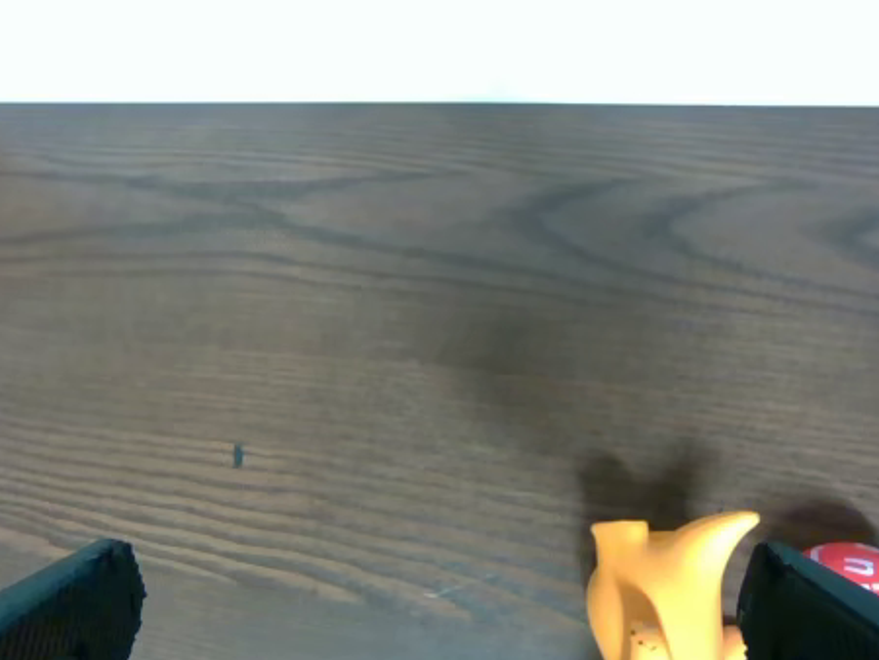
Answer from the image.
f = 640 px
Of the yellow toy or the red ball, which would a left-moving sweep hit last?
(a) the yellow toy (b) the red ball
Answer:
a
Is the horizontal gap from the yellow toy to the right edge bigger than half the image width?
(a) yes (b) no
Answer:
b
If the camera were level and pointing due north, would the red ball be toward the east or west?
(a) west (b) east
Answer:
b
